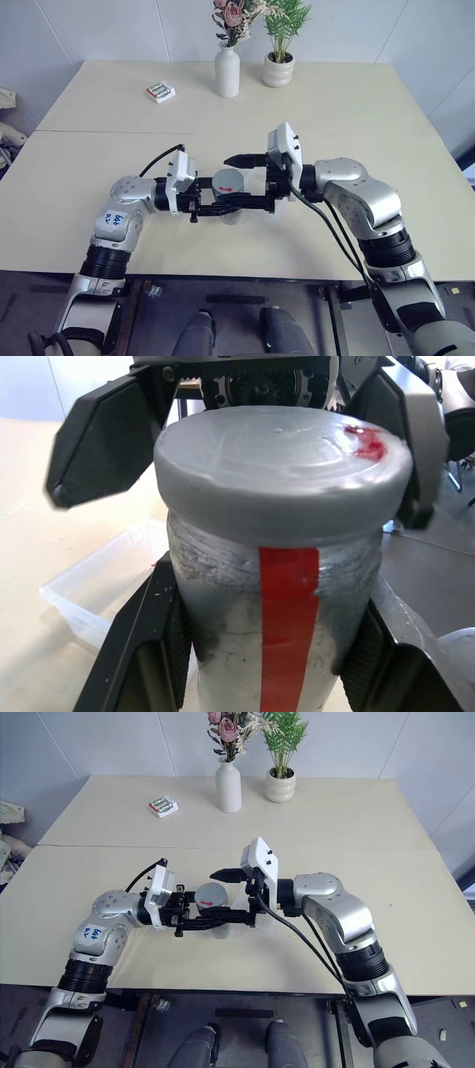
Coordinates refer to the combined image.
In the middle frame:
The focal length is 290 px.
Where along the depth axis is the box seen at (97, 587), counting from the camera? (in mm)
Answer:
Around 245 mm.
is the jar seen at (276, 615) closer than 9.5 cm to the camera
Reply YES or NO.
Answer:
YES
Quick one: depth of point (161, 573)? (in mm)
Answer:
72 mm from the camera.
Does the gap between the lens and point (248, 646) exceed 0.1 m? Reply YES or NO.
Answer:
NO
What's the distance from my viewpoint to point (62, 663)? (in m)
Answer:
Approximately 0.196 m.
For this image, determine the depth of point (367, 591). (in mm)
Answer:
It's roughly 61 mm from the lens.
